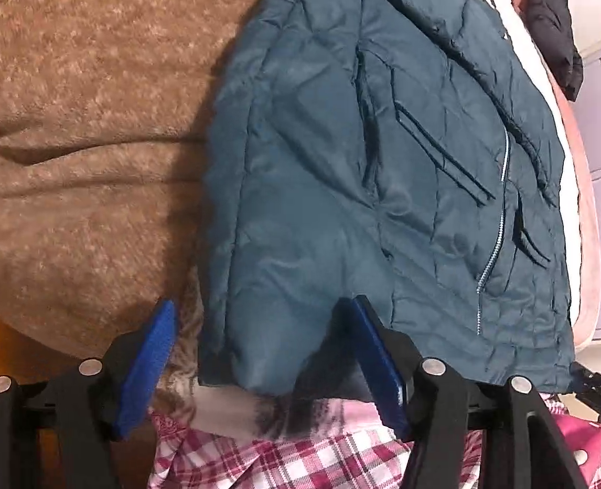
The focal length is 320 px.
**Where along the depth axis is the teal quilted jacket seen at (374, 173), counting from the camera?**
roughly 18.0 centimetres

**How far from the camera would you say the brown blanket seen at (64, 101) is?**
roughly 11.3 centimetres

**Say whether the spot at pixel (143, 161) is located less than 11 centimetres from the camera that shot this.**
no

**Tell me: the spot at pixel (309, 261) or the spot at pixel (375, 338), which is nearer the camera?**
the spot at pixel (375, 338)

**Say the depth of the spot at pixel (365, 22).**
roughly 18.0 centimetres

